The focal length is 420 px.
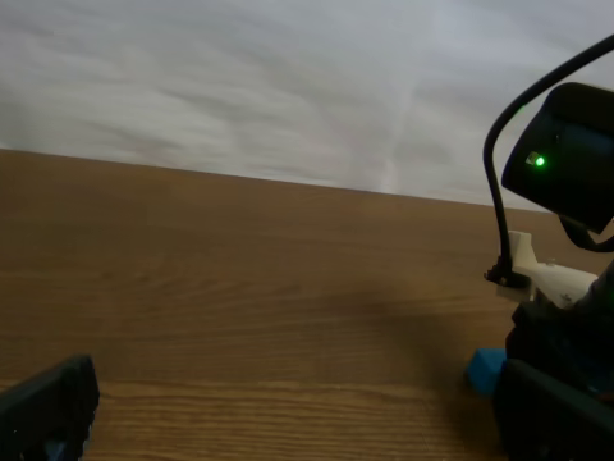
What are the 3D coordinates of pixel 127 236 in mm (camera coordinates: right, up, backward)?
(-194, -6, -439)

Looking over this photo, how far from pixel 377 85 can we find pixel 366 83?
1.7cm

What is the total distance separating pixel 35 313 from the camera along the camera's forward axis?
0.324 m

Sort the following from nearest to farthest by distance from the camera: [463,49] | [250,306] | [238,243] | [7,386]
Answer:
[7,386], [250,306], [238,243], [463,49]

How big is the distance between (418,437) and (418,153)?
46.3 cm

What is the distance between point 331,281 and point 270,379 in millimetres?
152

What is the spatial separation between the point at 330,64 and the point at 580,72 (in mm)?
382

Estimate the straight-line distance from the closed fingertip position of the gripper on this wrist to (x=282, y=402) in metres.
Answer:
0.223

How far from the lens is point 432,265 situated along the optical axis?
0.517 metres

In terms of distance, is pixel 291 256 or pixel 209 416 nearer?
pixel 209 416

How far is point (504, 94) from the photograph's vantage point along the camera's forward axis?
635 millimetres

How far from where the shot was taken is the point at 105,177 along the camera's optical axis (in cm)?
54.8

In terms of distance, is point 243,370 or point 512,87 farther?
point 512,87

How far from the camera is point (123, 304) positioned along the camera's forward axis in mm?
352

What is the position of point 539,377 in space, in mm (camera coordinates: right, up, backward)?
(48, -30, -87)

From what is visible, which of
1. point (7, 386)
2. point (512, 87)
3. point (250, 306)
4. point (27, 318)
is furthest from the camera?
point (512, 87)

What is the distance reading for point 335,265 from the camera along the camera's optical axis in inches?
18.61

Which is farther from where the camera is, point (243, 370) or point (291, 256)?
point (291, 256)

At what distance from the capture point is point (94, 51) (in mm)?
516

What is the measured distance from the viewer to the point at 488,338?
413 millimetres

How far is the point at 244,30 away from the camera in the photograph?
53.4 cm

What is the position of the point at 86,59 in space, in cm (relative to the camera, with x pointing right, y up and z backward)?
(-28.4, 22.0, -51.9)

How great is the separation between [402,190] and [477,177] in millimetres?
129

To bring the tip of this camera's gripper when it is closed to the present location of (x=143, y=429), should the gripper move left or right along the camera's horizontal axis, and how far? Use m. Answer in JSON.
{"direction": "left", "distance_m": 0.102}

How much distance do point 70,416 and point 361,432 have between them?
0.247 metres

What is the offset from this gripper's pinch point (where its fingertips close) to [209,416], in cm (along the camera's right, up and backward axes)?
(-6.3, -9.1, -18.3)

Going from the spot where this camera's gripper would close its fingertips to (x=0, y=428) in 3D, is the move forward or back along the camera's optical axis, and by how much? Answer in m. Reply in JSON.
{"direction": "back", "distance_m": 0.028}
